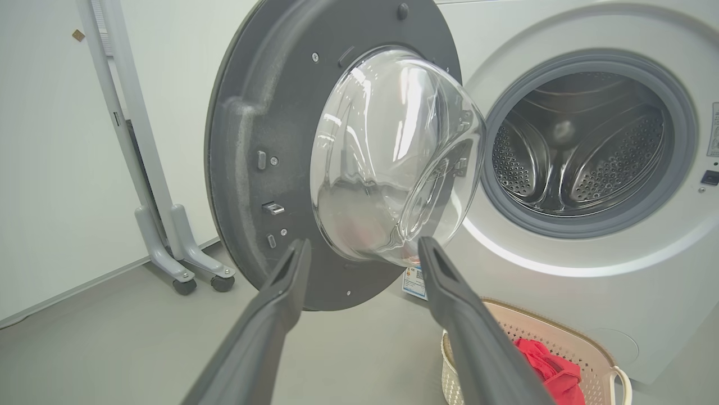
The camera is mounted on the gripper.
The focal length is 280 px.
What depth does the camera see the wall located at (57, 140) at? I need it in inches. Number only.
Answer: 21.1
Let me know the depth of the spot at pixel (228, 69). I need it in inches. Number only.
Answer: 8.1
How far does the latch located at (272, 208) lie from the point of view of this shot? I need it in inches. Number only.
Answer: 9.7
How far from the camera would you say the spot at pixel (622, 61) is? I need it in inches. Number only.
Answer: 15.6
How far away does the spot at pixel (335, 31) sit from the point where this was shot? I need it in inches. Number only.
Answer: 9.4
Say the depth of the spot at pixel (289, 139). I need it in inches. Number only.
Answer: 9.5
